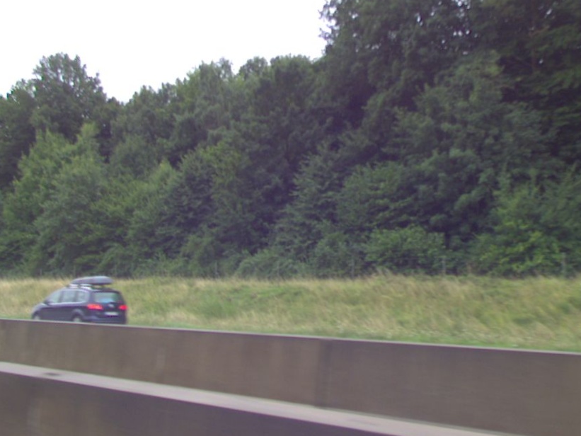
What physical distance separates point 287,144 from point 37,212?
106 feet

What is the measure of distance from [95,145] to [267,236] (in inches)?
1158

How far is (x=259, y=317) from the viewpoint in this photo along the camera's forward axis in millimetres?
34575

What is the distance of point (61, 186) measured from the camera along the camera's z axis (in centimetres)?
6732

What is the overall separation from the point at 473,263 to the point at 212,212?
83.2 ft

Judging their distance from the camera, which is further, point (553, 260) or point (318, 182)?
point (318, 182)

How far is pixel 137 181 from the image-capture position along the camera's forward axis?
2787 inches

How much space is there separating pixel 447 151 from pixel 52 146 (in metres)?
49.8

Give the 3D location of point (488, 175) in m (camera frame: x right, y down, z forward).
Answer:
(11.89, -2.41, 42.97)

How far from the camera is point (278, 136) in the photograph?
5898 centimetres

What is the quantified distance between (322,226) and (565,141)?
57.5ft

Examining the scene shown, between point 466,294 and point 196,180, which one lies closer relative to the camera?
point 466,294

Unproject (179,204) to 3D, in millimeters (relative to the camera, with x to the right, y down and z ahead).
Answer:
(-9450, -1121, 59711)

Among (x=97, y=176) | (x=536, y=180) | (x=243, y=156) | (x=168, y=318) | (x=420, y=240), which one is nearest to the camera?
(x=168, y=318)

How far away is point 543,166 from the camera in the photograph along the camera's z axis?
4362 centimetres

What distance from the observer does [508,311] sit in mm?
27418

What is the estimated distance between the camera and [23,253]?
246ft

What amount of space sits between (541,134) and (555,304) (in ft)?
61.0

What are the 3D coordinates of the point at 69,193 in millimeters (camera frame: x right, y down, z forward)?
(-20853, -2215, 66568)

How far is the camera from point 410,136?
47.5 metres

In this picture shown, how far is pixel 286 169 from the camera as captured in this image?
5749 centimetres

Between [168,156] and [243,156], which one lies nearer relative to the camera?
[243,156]

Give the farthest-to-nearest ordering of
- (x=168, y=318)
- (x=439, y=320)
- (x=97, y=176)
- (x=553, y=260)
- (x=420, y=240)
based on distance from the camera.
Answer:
1. (x=97, y=176)
2. (x=420, y=240)
3. (x=553, y=260)
4. (x=439, y=320)
5. (x=168, y=318)
